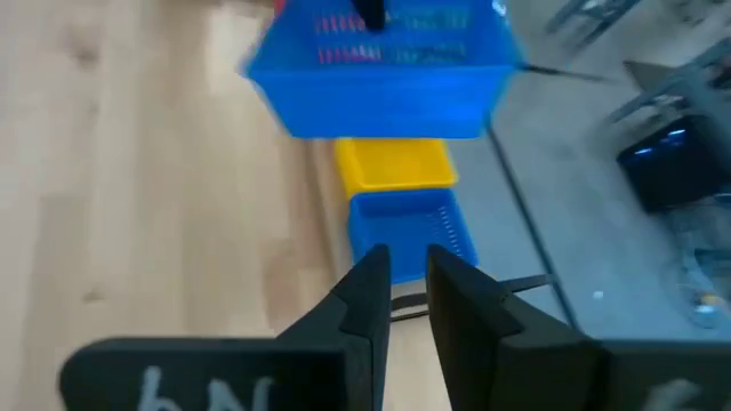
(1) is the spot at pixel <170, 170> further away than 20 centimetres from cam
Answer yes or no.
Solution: Yes.
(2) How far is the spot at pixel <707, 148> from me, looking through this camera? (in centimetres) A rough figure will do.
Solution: About 218 centimetres.
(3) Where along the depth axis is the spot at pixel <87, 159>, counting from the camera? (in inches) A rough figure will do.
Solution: About 18 inches.
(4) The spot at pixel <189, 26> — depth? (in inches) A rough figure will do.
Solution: About 24 inches.
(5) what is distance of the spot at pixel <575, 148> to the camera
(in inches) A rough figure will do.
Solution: About 98 inches.
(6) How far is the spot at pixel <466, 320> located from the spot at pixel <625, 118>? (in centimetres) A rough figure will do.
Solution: About 361 centimetres.
